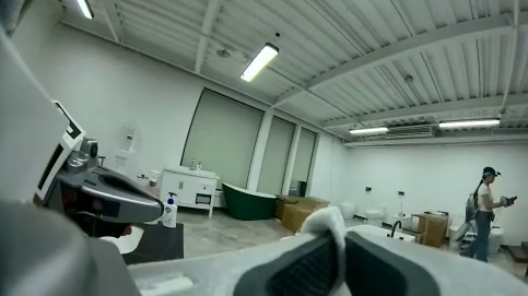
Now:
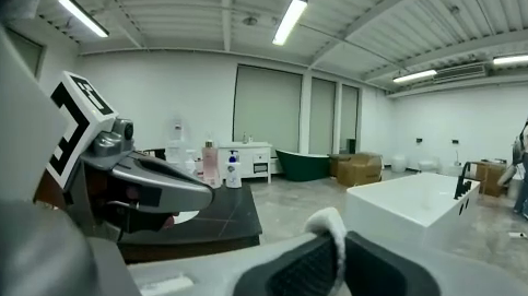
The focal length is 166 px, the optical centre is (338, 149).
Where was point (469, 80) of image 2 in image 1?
[418, 138]
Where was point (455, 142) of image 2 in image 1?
[401, 194]
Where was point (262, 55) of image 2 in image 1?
[229, 85]
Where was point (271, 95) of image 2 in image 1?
[229, 126]
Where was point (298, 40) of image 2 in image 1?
[265, 81]
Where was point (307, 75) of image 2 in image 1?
[269, 113]
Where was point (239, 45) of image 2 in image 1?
[209, 70]
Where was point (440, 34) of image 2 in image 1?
[393, 97]
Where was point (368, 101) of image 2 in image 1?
[324, 146]
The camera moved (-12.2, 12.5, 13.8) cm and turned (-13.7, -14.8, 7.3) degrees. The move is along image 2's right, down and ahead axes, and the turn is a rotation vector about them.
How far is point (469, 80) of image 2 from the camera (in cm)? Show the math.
In image 1: (418, 138)
Lens distortion: too large to triangulate
Estimated depth ≈ 327.0 cm
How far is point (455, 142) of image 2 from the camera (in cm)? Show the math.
In image 1: (401, 194)
Lens distortion: too large to triangulate
Estimated depth ≈ 405.2 cm
